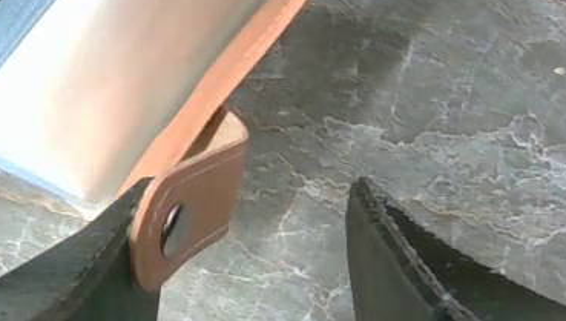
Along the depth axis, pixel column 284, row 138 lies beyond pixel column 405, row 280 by 13.6 centimeters.
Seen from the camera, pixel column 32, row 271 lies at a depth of 9.2 centimeters.
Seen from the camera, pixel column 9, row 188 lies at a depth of 24.2 centimeters.
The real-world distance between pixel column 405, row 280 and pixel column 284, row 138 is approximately 13.9 centimeters.
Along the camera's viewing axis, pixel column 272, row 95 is 22.8 centimeters out.
